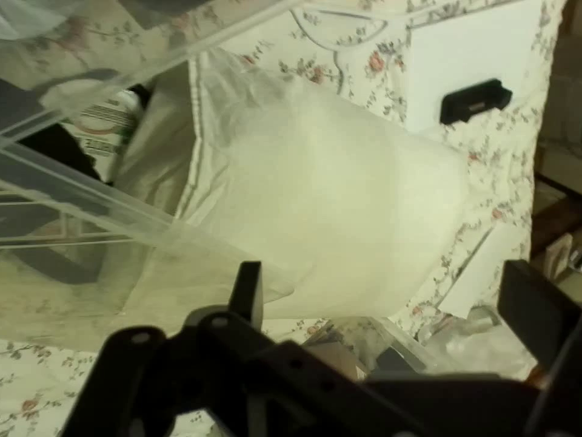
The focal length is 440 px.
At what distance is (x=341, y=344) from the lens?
110.8cm

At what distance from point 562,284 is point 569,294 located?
54 millimetres

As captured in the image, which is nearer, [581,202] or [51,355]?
[51,355]

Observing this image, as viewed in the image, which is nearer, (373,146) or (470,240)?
(373,146)

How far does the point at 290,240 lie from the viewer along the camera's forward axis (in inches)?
25.53

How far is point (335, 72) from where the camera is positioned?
703 millimetres

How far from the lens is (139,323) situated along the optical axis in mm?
637

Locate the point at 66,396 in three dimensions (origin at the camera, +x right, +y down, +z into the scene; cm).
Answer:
(-38.0, 30.2, 76.1)

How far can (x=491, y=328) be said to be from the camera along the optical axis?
1312 mm

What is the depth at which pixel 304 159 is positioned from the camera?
58.6 cm

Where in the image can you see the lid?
(31, 285)

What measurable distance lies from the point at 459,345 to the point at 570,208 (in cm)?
118.2

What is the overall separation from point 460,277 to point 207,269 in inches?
32.78

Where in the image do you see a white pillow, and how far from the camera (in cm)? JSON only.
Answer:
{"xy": [334, 201], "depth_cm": 65.0}

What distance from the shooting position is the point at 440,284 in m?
1.170

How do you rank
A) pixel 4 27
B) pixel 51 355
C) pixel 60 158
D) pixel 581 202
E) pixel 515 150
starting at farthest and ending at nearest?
pixel 581 202 → pixel 515 150 → pixel 51 355 → pixel 60 158 → pixel 4 27

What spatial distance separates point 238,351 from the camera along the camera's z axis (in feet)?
0.333

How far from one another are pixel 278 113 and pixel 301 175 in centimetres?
9.0

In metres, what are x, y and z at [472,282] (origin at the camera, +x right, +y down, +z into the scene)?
(0.516, 0.182, 1.252)
